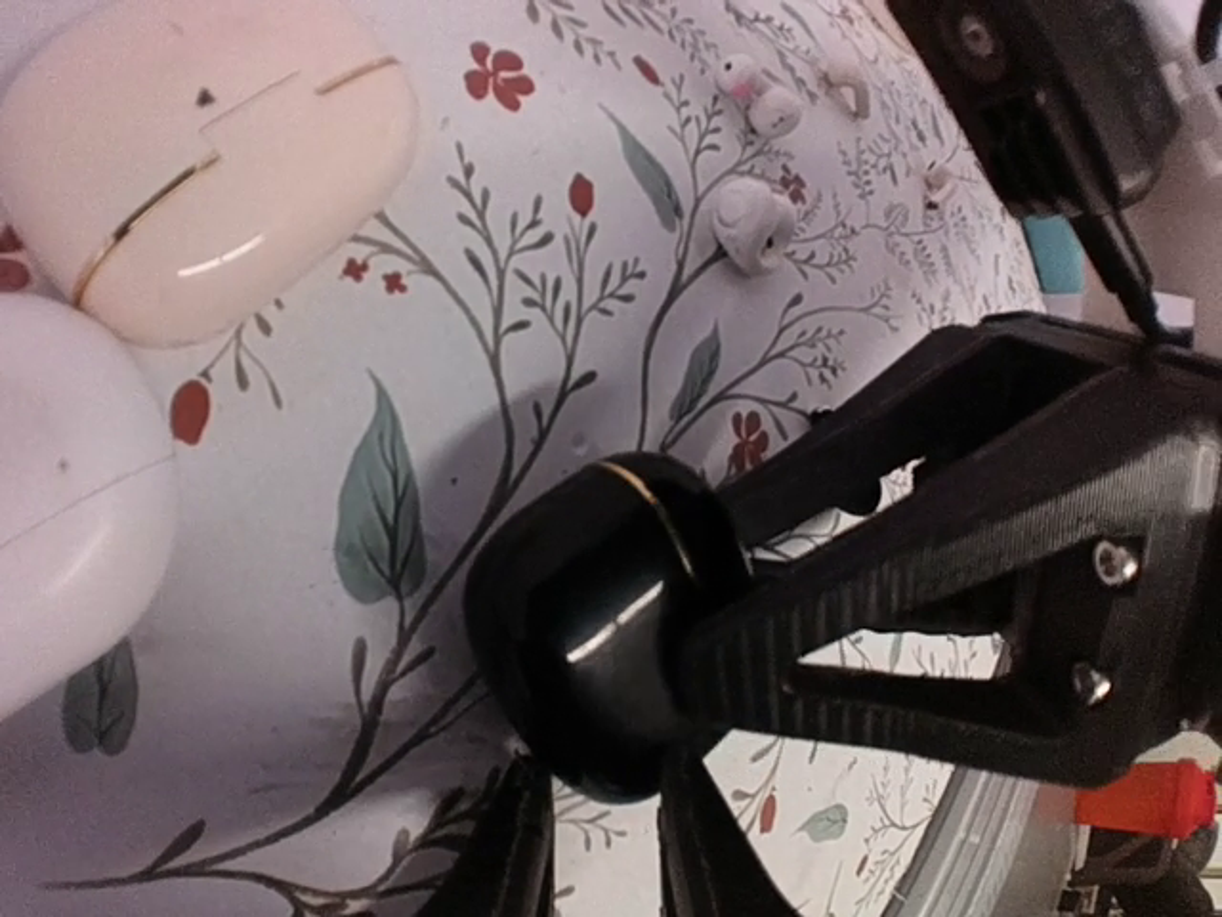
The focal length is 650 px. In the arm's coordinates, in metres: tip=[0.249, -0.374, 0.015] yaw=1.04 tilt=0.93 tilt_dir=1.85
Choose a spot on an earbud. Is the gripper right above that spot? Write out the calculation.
Earbud: at (753, 214)
Spot straight below the gripper: (607, 780)
Offset right in the image ≈ 0.041 m
Offset up in the image ≈ 0.111 m
Image right, in the arm's axes = (cos(yaw), sin(yaw)) = (cos(1.04), sin(1.04)) = (0.506, 0.862)
Image up, in the arm's axes = (-sin(yaw), cos(yaw)) = (-0.862, 0.506)
Move = offset right × image right + offset up × image up = 0.041 × (0.506, 0.862) + 0.111 × (-0.862, 0.506) = (-0.075, 0.092) m
Target = tip + move = (0.249, -0.374) + (-0.075, 0.092) = (0.174, -0.282) m
Distance to move = √((-0.075)² + 0.092²) = 0.119 m
Lined up (within 0.02 m)? 0.119 ≥ 0.02, so no
